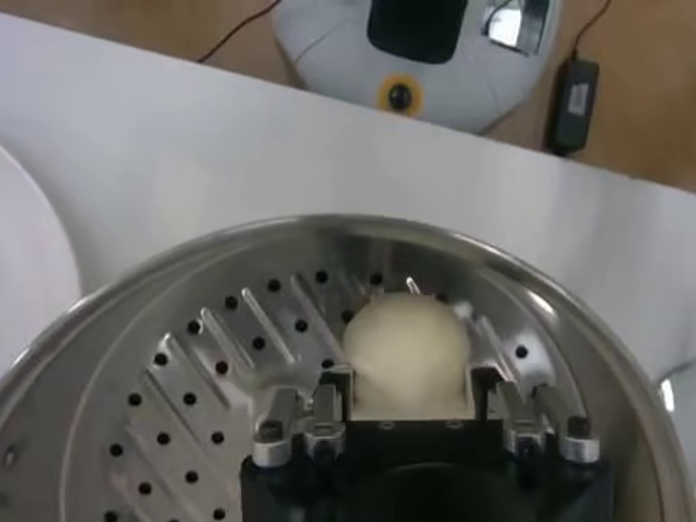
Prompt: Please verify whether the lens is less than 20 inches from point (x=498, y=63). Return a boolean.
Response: false

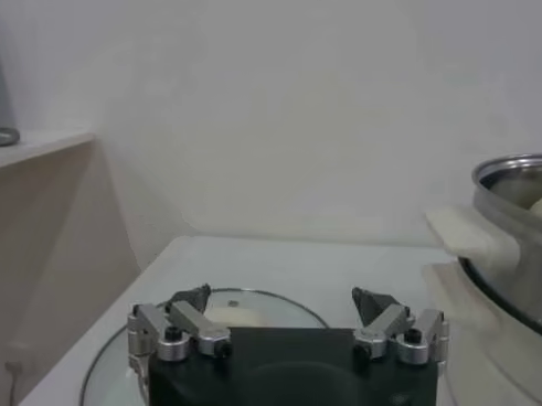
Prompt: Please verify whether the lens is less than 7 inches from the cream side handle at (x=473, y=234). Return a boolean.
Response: false

